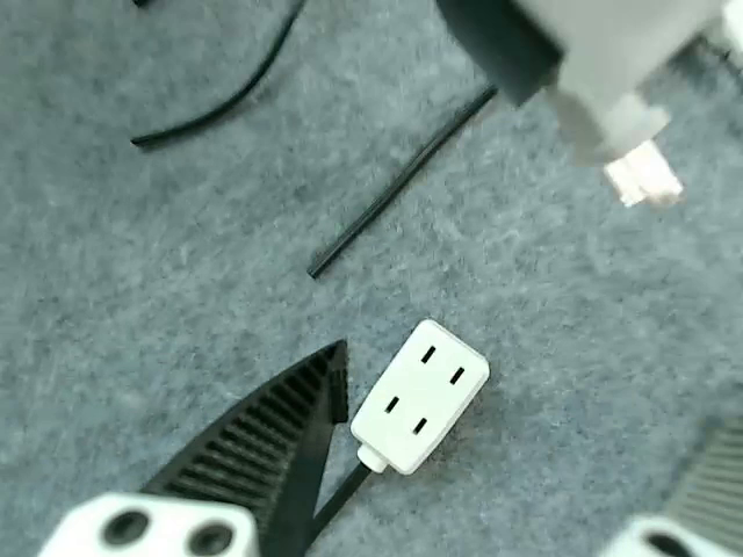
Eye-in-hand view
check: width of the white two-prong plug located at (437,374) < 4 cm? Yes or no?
yes
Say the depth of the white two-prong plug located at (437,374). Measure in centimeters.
From the viewpoint of this photo, the white two-prong plug located at (437,374) is 17.5 cm away.
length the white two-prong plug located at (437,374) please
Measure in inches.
A ruler laid along the white two-prong plug located at (437,374) would read about 2.2 in.
